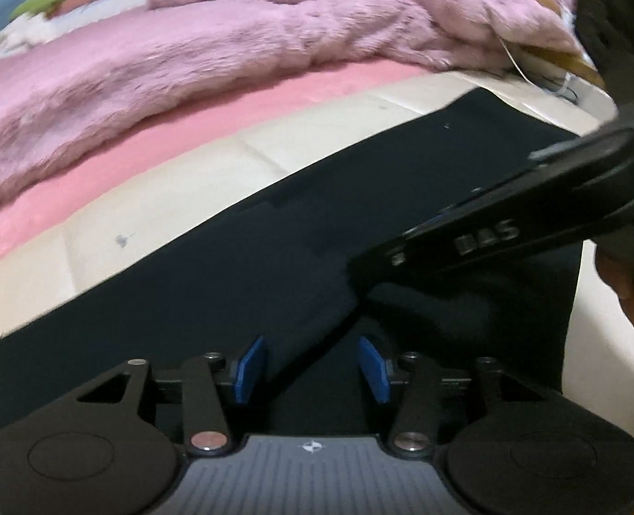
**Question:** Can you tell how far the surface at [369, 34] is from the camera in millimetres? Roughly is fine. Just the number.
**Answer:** 470

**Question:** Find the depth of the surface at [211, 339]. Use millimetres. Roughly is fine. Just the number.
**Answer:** 171

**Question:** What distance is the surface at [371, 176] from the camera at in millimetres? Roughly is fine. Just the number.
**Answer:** 266

